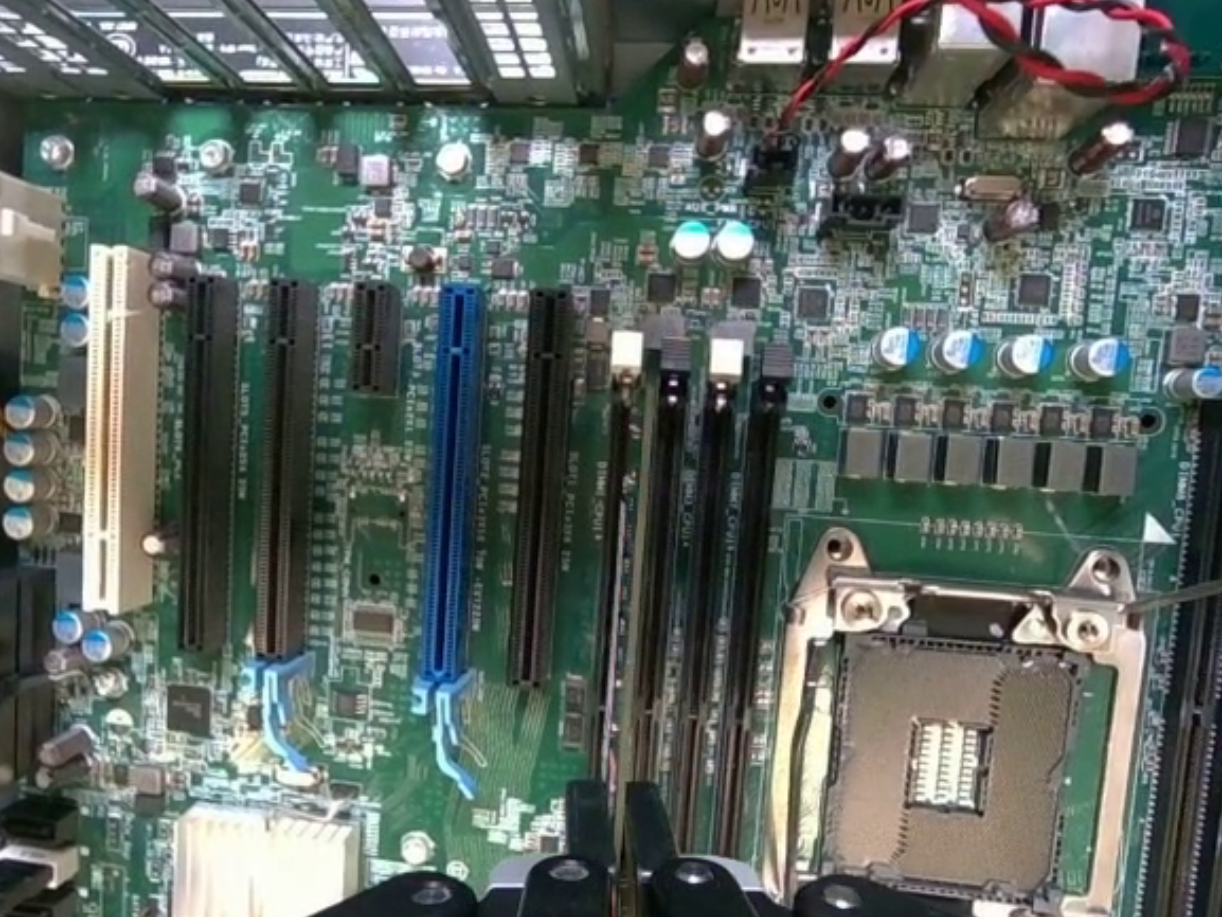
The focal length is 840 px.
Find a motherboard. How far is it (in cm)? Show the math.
Position in the image: (486, 456)
Opposite edges: (13, 509), (1193, 505)
Size in the image = √((1193 - 13)² + (509 - 505)²) = 1180 px
True size ≈ 27.3 cm
Depth = focal length · true size / size in the image = 840 · 27.3 / 1180 = 19.4 cm
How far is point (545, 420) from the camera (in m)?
0.19
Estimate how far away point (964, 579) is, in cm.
18.5
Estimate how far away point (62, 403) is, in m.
0.21
